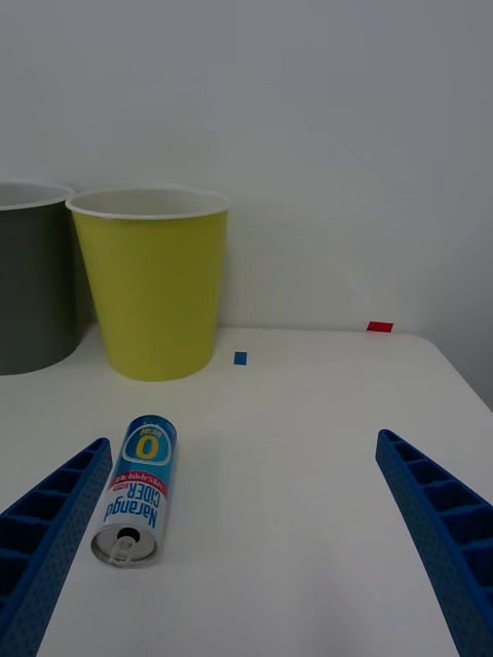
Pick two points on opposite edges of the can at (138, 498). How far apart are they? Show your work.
Actual span ≈ 13.6 cm
Edges: (120, 567), (160, 417)
Apparent span = sqrt((160 - 120)^2 + (567 - 417)^2) = 155 px
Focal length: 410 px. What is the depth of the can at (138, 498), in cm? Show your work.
Depth = focal length * actual span / apparent span = 410 * 13.6 / 155 = 36.0 cm
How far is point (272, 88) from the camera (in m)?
0.54
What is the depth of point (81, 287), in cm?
66.0
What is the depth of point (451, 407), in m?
0.54
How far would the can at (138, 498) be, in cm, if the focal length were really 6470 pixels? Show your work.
Depth = focal length * actual span / apparent span = 6470 * 13.6 / 155 = 567.7 cm
